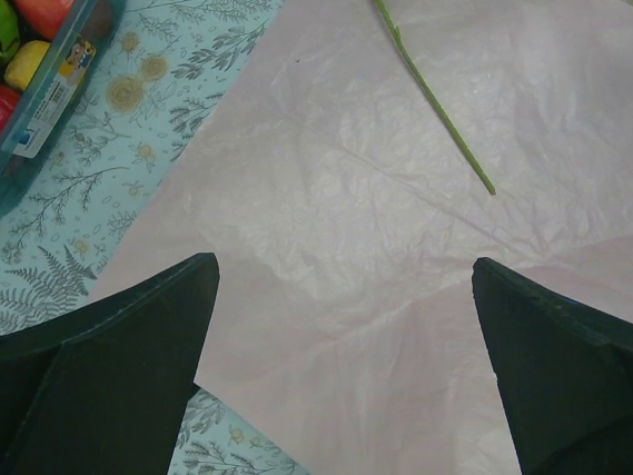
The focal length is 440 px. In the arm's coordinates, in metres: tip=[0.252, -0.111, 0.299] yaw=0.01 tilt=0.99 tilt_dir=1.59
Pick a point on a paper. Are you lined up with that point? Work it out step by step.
Paper: at (347, 219)
Where the gripper would land if lowered straight down: (351, 261)
Error right in the picture: about -0.005 m
Error up in the picture: about 0.040 m
Picture right, in the arm's axes = (cos(yaw), sin(yaw)) = (cos(0.01), sin(0.01)) = (1.000, 0.010)
Picture up, in the arm's axes = (-sin(yaw), cos(yaw)) = (-0.010, 1.000)
Move = error right * picture right + error up * picture up = -0.005 * (1.000, 0.010) + 0.040 * (-0.010, 1.000) = (-0.005, 0.040) m
New position = tip + move = (0.252, -0.111) + (-0.005, 0.040) = (0.247, -0.071) m
Length of the move = sqrt((-0.005)^2 + 0.040^2) = 0.040 m
Lined up (within 0.02 m)? 0.040 >= 0.02, so no
